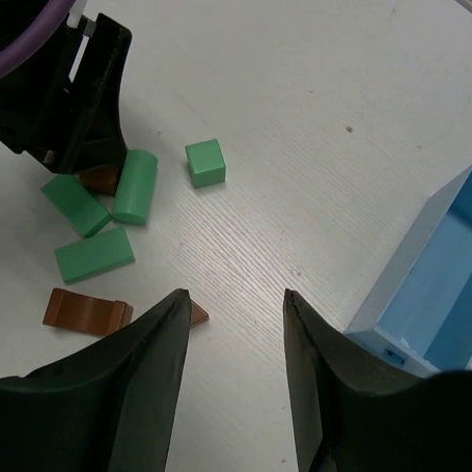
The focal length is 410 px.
Operator: Is the green block at (85, 213) neither right of the centre nor in the exact middle of the photo?
Robot: yes
Operator: Which side of the frame, right or left, is free of the green bar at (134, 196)?
Robot: right
